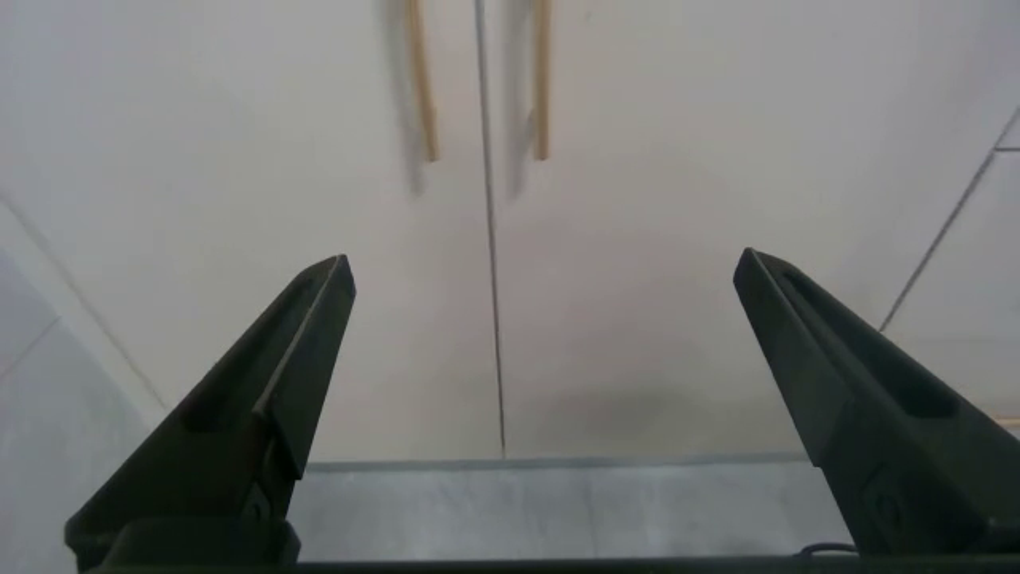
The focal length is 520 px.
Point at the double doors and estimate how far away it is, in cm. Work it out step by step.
Location: (638, 239)
Edges: (35, 230), (937, 230)
Size in pixels = 937 − 35 = 902 px
Real size ≈ 78.3 cm
Distance = focal length × real size ÷ size in pixels = 520 × 78.3 ÷ 902 = 45.1 cm
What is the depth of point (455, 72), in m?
0.354
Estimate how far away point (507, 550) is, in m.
0.744
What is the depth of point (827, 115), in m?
0.375
